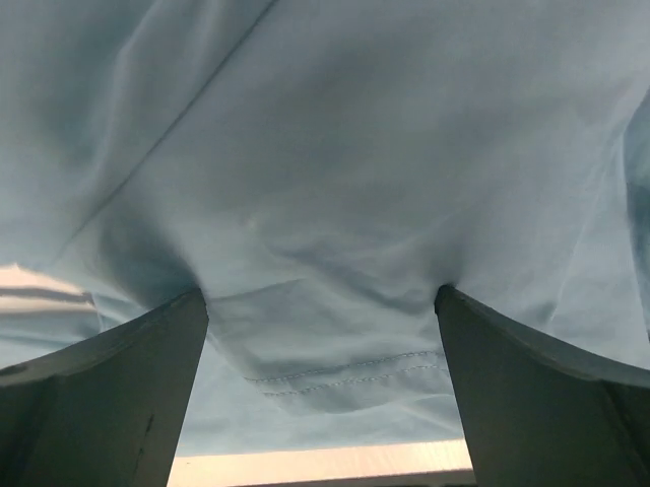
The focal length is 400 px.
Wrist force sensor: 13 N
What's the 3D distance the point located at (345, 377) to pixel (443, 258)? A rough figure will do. Roughly 7 centimeters.
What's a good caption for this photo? Gripper over a crumpled garment
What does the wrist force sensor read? 13 N
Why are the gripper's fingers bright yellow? They aren't yellow; they're dark grey or black.
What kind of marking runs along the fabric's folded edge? Two rows of stitching
